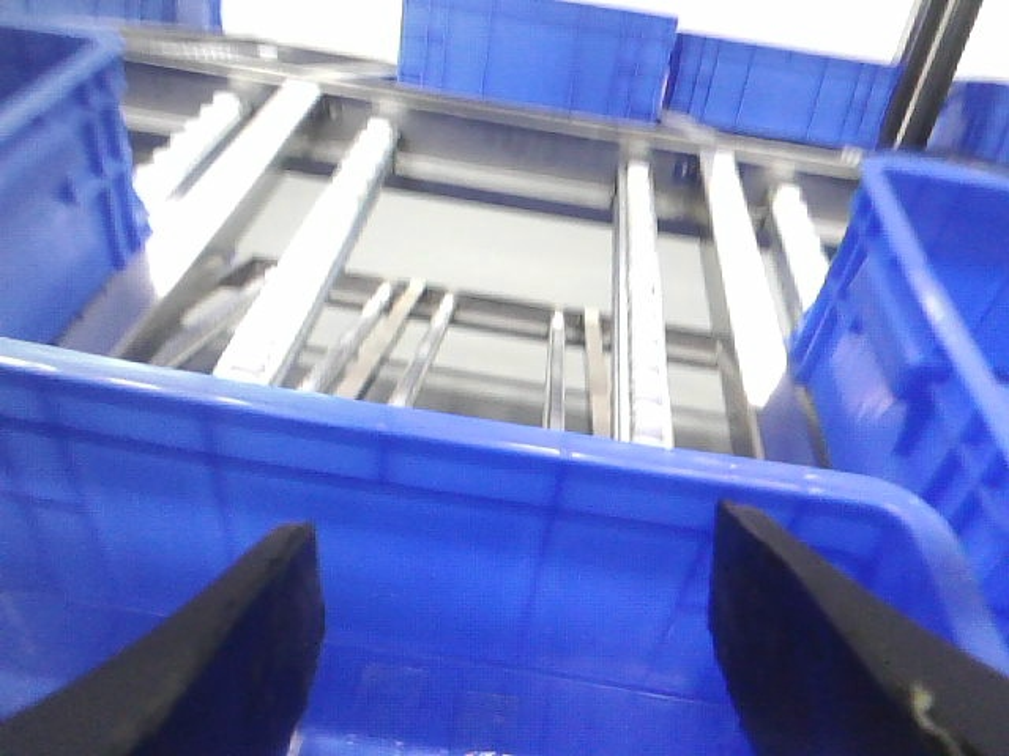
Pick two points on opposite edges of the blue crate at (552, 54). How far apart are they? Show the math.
Real span: about 41.1 cm
Edge pixels: (403, 33), (665, 70)
Span in pixels = sqrt((665 - 403)^2 + (70 - 33)^2) = 265 px
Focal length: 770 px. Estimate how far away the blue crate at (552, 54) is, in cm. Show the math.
Depth = focal length * real span / span in pixels = 770 * 41.1 / 265 = 119.4 cm
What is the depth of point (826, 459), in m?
0.530
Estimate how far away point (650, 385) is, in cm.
59.1
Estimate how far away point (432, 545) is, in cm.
33.5
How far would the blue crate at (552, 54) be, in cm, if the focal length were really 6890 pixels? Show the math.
Depth = focal length * real span / span in pixels = 6890 * 41.1 / 265 = 1068.6 cm
